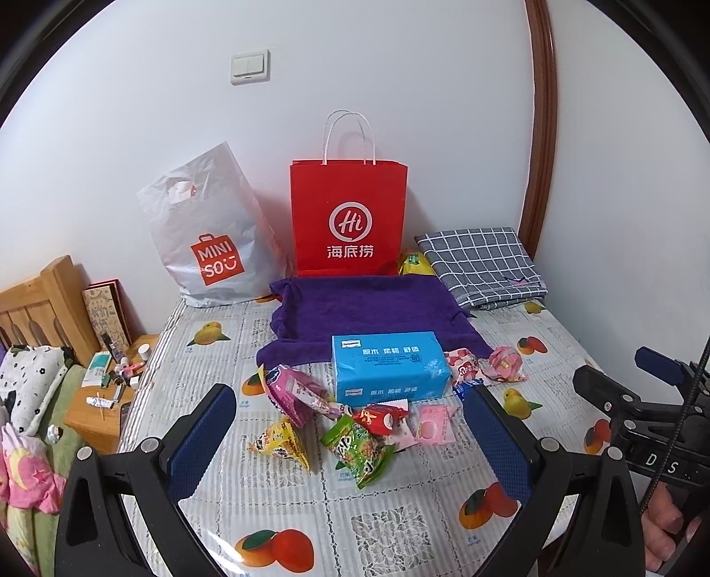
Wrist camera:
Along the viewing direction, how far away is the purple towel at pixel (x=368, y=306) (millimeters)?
549 mm from the camera.
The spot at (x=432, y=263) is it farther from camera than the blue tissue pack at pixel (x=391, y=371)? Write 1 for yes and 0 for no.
1
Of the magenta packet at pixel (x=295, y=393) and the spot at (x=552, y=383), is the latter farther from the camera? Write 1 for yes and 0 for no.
1
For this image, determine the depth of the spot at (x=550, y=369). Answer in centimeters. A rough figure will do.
Around 40 cm.
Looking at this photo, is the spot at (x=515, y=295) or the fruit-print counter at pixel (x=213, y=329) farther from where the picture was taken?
It's the spot at (x=515, y=295).
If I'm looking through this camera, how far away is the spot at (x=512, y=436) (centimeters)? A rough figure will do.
7 cm.
